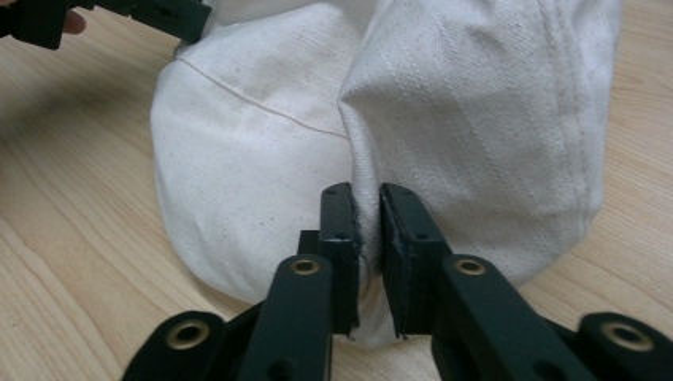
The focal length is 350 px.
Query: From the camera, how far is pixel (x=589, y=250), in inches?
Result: roughly 5.9 inches
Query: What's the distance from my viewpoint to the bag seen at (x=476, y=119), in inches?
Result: roughly 3.3 inches
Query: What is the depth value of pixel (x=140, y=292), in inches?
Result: roughly 5.6 inches
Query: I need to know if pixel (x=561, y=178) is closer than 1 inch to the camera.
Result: no
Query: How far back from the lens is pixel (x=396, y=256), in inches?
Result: roughly 3.2 inches
